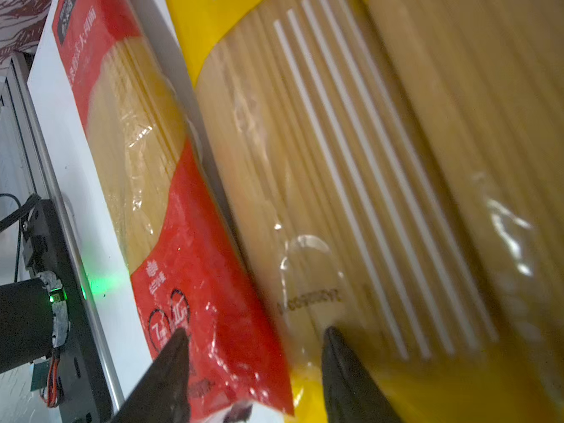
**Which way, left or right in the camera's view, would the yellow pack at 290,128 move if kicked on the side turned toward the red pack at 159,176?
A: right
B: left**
A

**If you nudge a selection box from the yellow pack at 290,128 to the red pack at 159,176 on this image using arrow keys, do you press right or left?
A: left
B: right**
A

